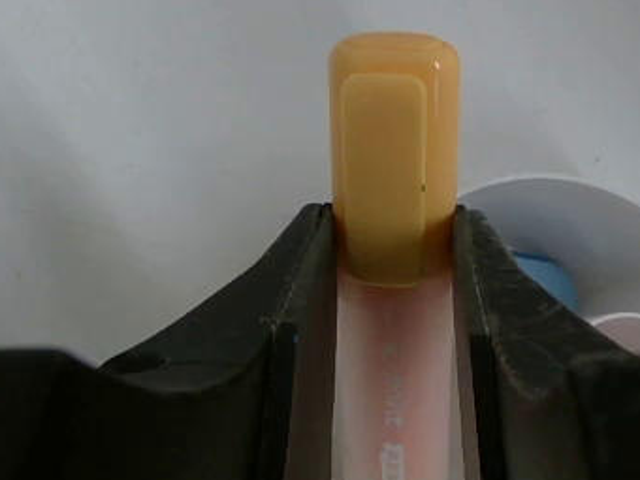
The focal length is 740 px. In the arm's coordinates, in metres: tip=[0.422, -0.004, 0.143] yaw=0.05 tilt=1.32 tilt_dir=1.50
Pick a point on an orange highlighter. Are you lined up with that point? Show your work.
Orange highlighter: pixel (396, 83)
Spot straight below the gripper: (403, 222)
Error right in the image ≈ -0.014 m
Error up in the image ≈ 0.015 m
Image right, in the arm's axes = (cos(yaw), sin(yaw)) = (cos(0.05), sin(0.05)) = (0.999, 0.050)
Image up, in the arm's axes = (-sin(yaw), cos(yaw)) = (-0.050, 0.999)
Move = error right × image right + error up × image up = -0.014 × (0.999, 0.050) + 0.015 × (-0.050, 0.999) = (-0.015, 0.014) m
Goal = tip + move = (0.422, -0.004) + (-0.015, 0.014) = (0.407, 0.010) m
Distance to move = √((-0.015)² + 0.014²) = 0.021 m
Lined up (within 0.02 m)? 0.021 ≥ 0.02, so no
